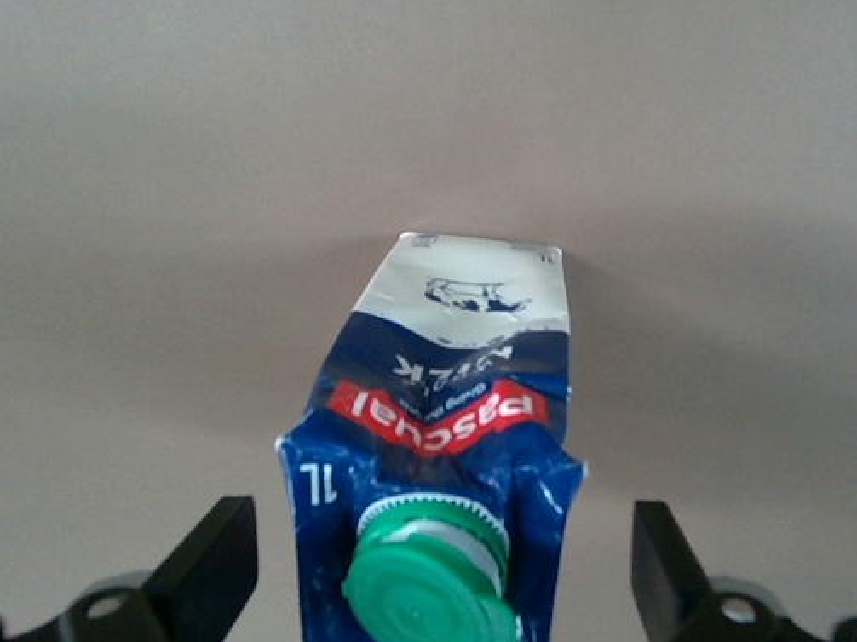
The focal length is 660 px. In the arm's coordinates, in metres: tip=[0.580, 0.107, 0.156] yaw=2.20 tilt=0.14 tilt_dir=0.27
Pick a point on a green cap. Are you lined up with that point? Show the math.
Green cap: pixel (425, 583)
Going straight down, the gripper lands at: (451, 518)
Error right in the image: about -0.001 m
Error up in the image: about 0.014 m (measured parallel to the ground, though from here the point appears below the landing spot)
Image right, in the arm's axes = (cos(yaw), sin(yaw)) = (cos(2.20), sin(2.20)) = (-0.589, 0.808)
Image up, in the arm's axes = (-sin(yaw), cos(yaw)) = (-0.808, -0.589)
Move = error right * image right + error up * image up = -0.001 * (-0.589, 0.808) + 0.014 * (-0.808, -0.589) = (-0.011, -0.009) m
Target = tip + move = (0.580, 0.107) + (-0.011, -0.009) = (0.569, 0.098) m
Distance to move = sqrt((-0.011)^2 + (-0.009)^2) = 0.014 m
Lined up (within 0.02 m)? 0.014 < 0.02, so yes
